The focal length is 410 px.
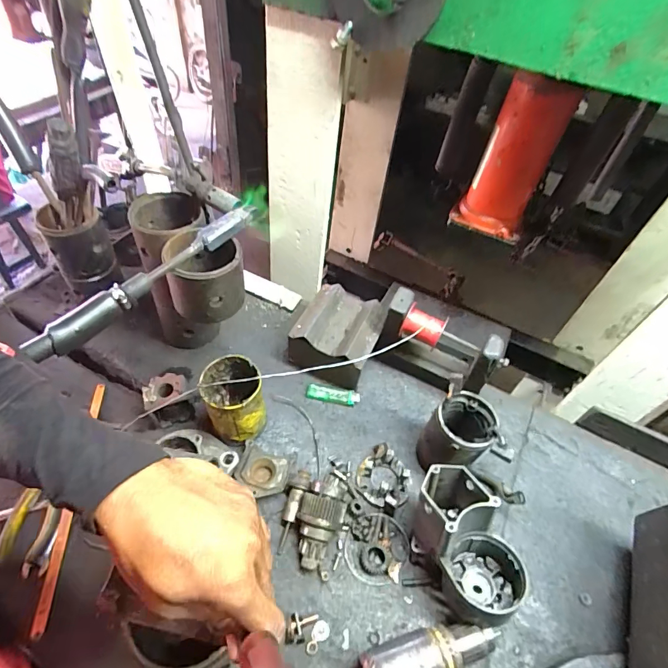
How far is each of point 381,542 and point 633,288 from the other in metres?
0.758

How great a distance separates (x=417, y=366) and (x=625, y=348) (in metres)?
0.331

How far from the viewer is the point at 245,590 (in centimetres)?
24.3

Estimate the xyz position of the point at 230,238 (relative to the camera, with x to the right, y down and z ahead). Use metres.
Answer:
(-0.124, -0.115, 0.487)

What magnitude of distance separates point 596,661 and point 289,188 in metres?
0.780

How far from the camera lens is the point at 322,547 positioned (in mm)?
476

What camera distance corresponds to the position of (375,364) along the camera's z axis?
669 millimetres

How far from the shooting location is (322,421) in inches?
23.85

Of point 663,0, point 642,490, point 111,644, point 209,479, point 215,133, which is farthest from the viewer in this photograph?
point 215,133

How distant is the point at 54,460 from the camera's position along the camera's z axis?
9.77 inches

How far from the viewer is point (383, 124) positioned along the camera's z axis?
894 millimetres

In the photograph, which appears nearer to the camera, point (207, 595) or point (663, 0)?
point (207, 595)

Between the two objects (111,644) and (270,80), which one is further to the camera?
(270,80)

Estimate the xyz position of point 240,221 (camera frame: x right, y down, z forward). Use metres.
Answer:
(-0.112, -0.133, 0.485)

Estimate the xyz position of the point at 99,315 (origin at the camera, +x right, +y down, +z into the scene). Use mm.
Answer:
(-228, -18, 393)

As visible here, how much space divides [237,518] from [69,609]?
341 mm

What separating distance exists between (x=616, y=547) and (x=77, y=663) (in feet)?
2.109

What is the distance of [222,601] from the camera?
0.778ft

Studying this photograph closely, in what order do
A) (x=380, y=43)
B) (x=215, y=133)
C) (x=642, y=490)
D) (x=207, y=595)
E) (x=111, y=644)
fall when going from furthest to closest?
(x=215, y=133) > (x=642, y=490) > (x=380, y=43) > (x=111, y=644) > (x=207, y=595)

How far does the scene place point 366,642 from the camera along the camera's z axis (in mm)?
443

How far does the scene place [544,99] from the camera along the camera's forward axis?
1.851 feet

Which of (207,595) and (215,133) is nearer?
(207,595)

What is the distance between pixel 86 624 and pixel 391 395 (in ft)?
1.523
